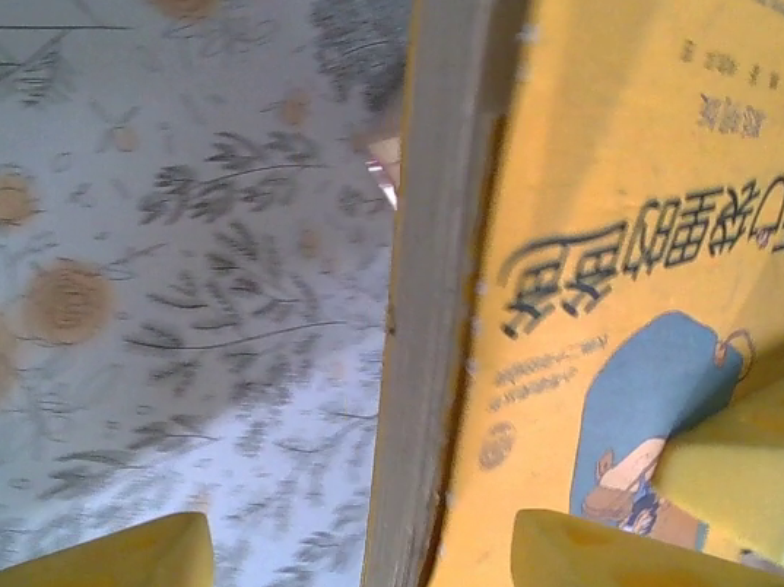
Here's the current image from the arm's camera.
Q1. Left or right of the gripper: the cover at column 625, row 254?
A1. right

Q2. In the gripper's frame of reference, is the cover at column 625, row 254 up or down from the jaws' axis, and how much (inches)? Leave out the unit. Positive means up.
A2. 1.5

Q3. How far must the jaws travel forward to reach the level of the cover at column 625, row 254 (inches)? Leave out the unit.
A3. 1.3

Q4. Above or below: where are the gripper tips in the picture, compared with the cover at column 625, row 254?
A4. below

